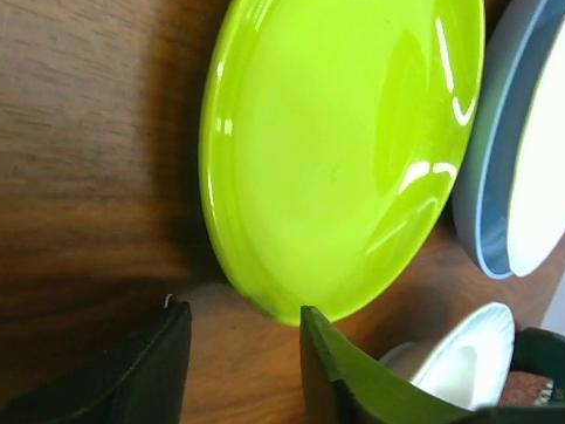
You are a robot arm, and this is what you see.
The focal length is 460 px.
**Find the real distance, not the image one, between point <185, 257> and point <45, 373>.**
About 0.051 metres.

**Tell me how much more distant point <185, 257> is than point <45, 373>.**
0.023 metres.

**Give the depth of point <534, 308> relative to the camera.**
I'd estimate 0.541 metres.

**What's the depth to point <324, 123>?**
Roughly 0.163 metres.

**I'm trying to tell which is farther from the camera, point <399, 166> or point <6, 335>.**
The more distant is point <399, 166>.

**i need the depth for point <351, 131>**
It's 0.174 metres away.

